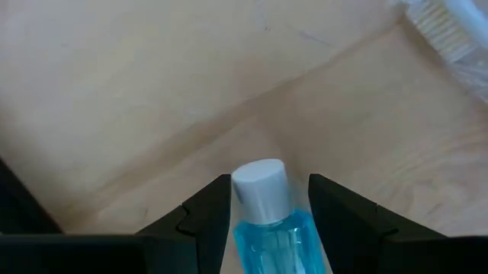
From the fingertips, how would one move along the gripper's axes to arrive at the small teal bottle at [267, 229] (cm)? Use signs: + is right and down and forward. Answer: (-0.1, +1.9, -0.9)
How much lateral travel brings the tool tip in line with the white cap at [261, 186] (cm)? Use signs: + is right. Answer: -0.4
